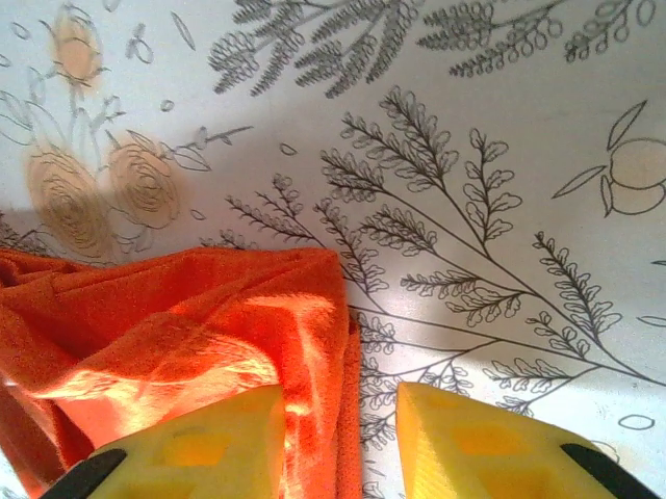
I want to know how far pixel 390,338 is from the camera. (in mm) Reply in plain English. The photo places pixel 390,338 at a depth of 106 millimeters.
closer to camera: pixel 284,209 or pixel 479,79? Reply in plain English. The nearer to the camera, of pixel 284,209 and pixel 479,79, is pixel 479,79.
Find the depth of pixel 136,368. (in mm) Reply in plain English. The camera sees pixel 136,368 at a depth of 104 millimeters.
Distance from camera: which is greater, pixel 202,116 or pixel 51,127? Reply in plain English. In terms of distance to the camera, between pixel 202,116 and pixel 51,127 the larger belongs to pixel 51,127.
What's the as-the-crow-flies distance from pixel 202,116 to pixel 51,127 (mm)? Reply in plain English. From pixel 202,116 to pixel 51,127 it is 62 millimeters.
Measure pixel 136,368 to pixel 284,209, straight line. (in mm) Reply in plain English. The actual distance between pixel 136,368 and pixel 284,209 is close to 56 millimeters.
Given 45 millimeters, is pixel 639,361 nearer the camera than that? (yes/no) No
